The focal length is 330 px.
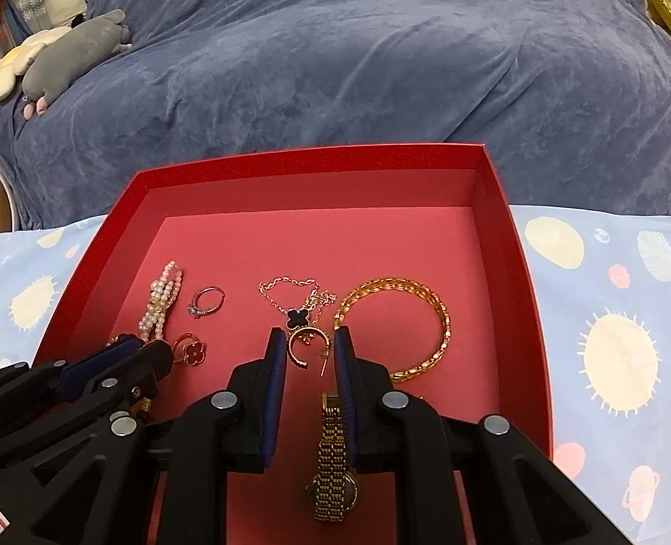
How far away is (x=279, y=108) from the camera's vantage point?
0.55m

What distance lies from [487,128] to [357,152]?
477 mm

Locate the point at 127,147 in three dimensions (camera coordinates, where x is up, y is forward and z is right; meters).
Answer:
(0.287, 0.624, -0.481)

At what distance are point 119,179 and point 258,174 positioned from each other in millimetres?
707

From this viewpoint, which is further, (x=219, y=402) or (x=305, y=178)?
(x=305, y=178)

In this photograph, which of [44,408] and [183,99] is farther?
[183,99]

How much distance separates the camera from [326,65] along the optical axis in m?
0.50

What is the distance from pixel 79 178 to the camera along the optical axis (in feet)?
2.25

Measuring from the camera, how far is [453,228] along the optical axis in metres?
0.20

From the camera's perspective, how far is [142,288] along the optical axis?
0.665 ft

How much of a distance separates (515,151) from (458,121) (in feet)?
0.42

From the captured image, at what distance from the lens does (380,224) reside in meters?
0.21

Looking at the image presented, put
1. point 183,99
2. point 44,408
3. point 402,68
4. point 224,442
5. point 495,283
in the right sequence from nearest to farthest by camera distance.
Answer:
point 224,442, point 44,408, point 495,283, point 402,68, point 183,99

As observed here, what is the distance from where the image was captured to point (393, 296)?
17.6 centimetres

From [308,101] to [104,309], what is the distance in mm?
502

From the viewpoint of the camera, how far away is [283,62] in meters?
0.50

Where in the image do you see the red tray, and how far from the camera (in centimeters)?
(492, 183), 15.6 centimeters

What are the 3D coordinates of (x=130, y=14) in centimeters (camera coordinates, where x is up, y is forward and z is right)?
(95.0, 77.2, -74.2)
